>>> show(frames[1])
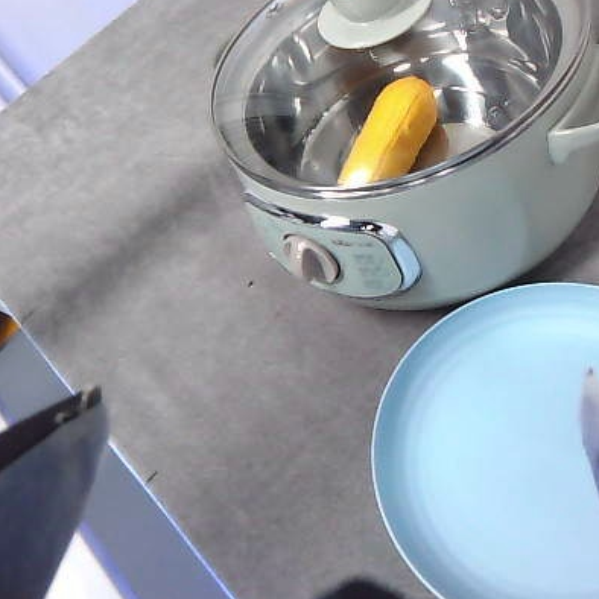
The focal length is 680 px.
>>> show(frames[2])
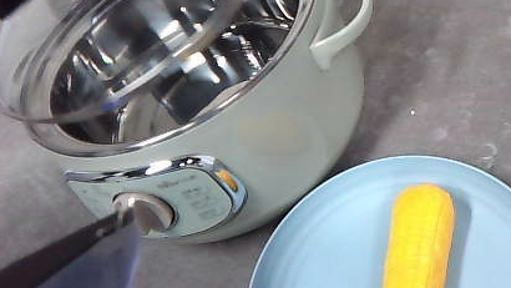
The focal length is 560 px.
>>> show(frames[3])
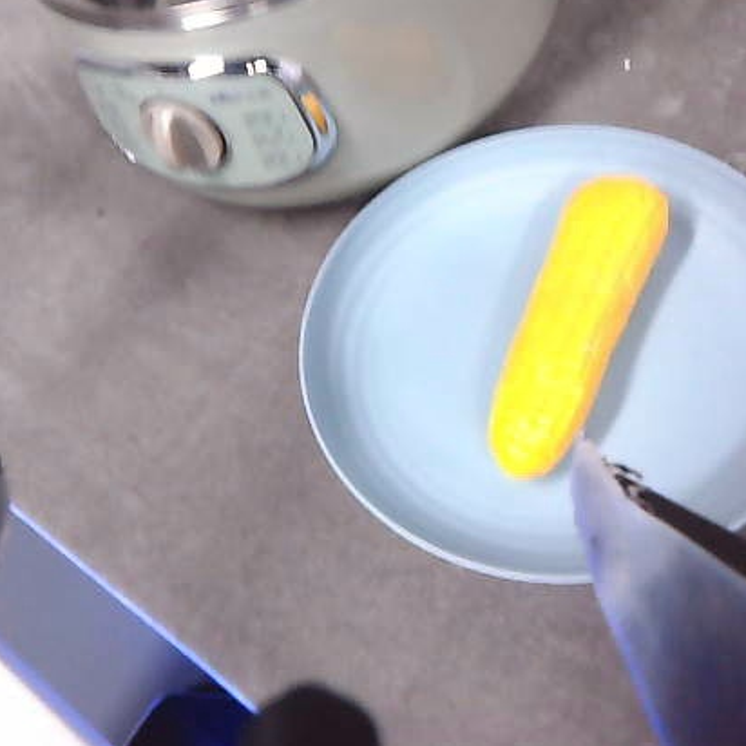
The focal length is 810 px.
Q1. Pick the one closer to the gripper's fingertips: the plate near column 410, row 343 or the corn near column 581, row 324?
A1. The corn.

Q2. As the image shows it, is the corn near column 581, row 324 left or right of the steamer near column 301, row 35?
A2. Right.

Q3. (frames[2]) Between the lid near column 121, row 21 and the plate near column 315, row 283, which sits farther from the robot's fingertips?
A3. The lid.

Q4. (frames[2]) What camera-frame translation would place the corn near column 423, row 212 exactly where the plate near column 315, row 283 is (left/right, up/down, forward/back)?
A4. 7.0 cm left, 5.4 cm down, 3.0 cm forward.

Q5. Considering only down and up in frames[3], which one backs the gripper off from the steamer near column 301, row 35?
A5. Down.

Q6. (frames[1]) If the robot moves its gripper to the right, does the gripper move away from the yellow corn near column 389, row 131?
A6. No.

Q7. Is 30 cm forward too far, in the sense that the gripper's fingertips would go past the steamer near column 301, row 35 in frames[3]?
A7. Yes.

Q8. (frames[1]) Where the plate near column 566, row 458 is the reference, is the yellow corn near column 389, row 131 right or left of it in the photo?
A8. Left.

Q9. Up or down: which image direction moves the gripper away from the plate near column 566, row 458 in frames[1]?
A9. Up.

